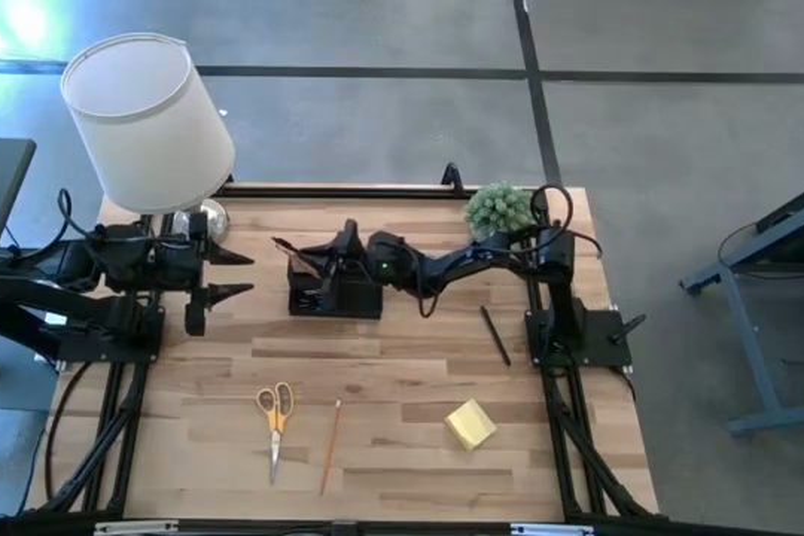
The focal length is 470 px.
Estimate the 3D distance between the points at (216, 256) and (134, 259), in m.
0.138
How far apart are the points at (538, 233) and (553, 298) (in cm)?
14.3
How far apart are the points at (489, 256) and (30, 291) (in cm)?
78.1
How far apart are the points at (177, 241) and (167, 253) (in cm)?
4.8
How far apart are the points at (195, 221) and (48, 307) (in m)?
0.342
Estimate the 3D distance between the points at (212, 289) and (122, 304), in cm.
30.9
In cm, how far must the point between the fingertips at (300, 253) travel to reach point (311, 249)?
2.8
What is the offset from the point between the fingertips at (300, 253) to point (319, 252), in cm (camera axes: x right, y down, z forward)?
4.0, -0.3, -1.0
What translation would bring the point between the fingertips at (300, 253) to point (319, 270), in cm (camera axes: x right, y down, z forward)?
4.0, 3.4, -1.2
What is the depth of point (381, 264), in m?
0.847
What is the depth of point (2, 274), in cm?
69.4
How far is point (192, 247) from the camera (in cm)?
67.0
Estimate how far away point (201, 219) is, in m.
0.737
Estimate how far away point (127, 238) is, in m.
0.630
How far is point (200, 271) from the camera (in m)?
0.736
